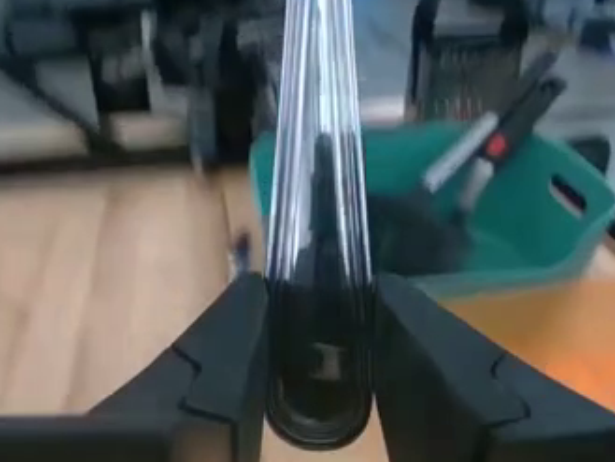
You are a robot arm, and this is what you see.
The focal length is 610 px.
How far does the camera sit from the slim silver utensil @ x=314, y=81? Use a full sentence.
From the lens, the slim silver utensil @ x=314, y=81 is about 0.099 m away.
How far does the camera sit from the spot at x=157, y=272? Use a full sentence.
From the lens, the spot at x=157, y=272 is about 0.586 m away.
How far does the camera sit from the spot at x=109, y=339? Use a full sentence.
From the lens, the spot at x=109, y=339 is about 0.504 m away.
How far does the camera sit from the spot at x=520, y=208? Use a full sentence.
From the lens, the spot at x=520, y=208 is about 0.585 m away.
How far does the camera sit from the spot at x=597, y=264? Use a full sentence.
From the lens, the spot at x=597, y=264 is about 0.604 m away.
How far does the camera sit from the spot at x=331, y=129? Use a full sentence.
From the lens, the spot at x=331, y=129 is about 0.100 m away.
